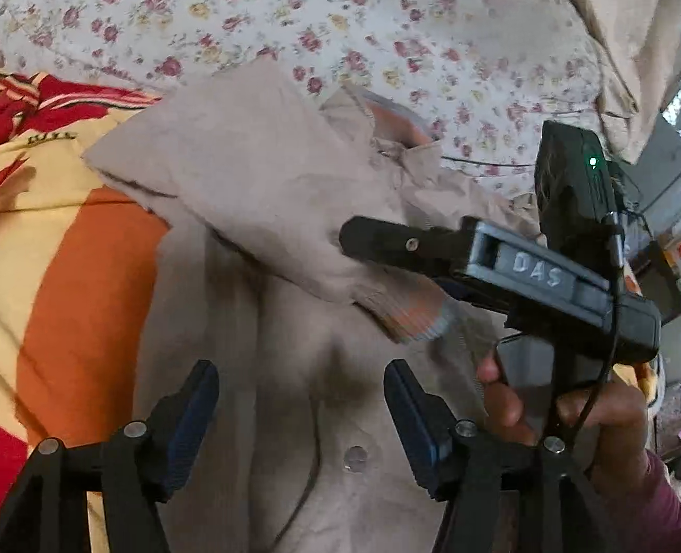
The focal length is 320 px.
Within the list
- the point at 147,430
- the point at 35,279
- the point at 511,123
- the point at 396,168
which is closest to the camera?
the point at 147,430

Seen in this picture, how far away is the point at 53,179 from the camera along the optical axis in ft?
0.50

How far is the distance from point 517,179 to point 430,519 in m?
0.58

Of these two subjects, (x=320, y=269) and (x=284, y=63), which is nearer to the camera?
(x=320, y=269)

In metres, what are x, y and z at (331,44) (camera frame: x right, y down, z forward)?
(-0.001, -0.284, 0.320)

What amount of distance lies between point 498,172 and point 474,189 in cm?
13.5

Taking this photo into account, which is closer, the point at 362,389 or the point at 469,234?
the point at 469,234

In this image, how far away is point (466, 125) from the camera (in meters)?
0.44

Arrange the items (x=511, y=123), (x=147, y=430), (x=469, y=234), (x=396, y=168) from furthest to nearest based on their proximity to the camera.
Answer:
(x=511, y=123) > (x=396, y=168) > (x=469, y=234) > (x=147, y=430)

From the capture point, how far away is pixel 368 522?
0.436 ft

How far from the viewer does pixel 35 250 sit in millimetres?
126

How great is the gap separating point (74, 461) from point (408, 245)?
13.3cm

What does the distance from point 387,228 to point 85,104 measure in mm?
344

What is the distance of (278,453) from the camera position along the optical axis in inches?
5.15

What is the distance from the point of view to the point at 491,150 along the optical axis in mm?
474

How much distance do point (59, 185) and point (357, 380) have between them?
0.778 feet

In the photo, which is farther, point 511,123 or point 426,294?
point 511,123

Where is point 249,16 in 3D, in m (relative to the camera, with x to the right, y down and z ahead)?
(-0.093, -0.301, 0.270)

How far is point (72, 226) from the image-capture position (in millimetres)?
148

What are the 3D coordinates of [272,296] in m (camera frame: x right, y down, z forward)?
(-0.036, 0.011, 0.168)

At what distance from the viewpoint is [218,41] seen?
0.27 meters

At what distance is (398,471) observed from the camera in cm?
15.7

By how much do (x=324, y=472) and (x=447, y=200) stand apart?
13.44 inches
